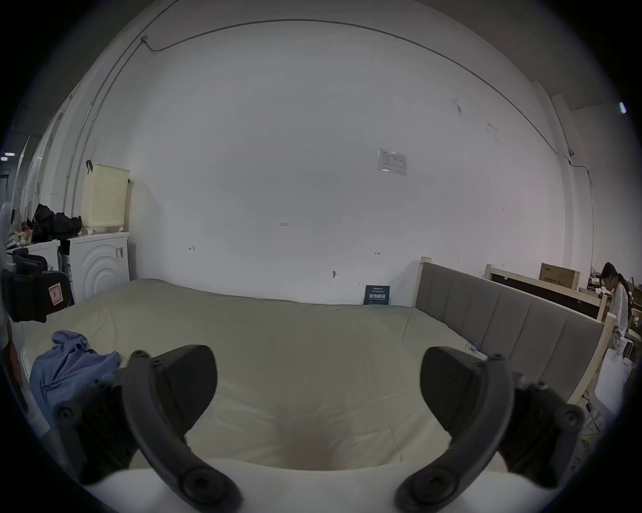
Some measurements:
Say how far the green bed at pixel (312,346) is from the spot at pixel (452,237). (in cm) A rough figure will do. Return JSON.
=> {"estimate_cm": 129}
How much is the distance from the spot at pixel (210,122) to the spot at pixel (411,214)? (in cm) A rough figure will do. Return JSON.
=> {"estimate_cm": 158}
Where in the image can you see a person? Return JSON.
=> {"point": null}
